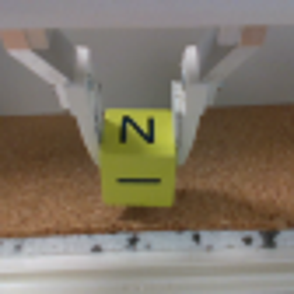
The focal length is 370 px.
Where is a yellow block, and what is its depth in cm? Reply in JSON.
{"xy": [138, 148], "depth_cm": 17.2}
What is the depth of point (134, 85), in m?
0.461
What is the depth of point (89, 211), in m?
0.194
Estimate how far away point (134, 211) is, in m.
0.192
